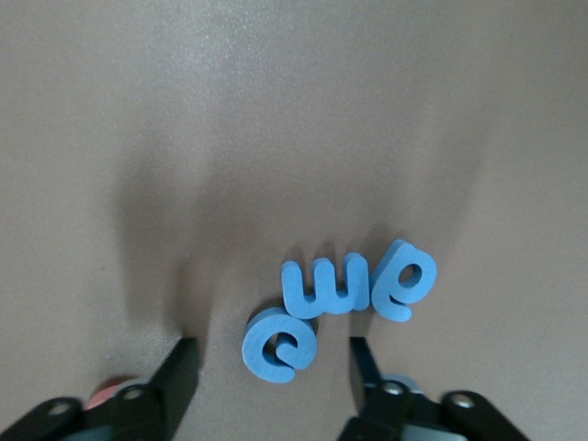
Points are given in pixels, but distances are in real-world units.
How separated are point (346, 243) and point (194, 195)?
6.6 cm

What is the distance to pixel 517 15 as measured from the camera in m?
0.14

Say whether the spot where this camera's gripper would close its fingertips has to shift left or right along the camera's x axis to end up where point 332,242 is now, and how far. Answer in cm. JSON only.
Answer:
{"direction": "right", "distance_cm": 2.6}

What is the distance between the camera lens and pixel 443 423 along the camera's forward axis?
0.10 meters

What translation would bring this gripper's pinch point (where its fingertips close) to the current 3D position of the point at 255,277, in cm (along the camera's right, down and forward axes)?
(-0.6, -3.6, -1.3)

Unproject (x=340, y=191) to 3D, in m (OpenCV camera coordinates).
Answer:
(0.018, -0.013, 0.148)

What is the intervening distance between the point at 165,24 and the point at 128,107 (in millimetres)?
33

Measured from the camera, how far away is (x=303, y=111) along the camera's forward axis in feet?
0.46

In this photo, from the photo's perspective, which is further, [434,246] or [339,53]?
[434,246]

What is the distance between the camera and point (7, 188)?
131 mm

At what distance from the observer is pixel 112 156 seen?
0.437 ft

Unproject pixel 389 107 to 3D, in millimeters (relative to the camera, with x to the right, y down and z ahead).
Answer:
(38, -46, 143)

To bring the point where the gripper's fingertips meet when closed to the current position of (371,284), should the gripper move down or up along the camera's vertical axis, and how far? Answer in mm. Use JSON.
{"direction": "up", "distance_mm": 33}

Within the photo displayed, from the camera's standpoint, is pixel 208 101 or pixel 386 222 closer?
pixel 208 101

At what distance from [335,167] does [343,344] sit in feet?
0.27

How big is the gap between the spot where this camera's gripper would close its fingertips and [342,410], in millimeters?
47

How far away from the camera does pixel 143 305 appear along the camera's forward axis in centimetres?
14.7

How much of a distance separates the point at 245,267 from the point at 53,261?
2.96 inches

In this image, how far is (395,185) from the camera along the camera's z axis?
15.1cm

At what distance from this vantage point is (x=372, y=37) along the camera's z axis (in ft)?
0.45

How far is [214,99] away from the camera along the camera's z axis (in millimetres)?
134

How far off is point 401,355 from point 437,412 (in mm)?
65

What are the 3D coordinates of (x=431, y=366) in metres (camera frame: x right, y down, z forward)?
(0.066, 0.071, 0.173)

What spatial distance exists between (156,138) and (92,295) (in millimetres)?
69
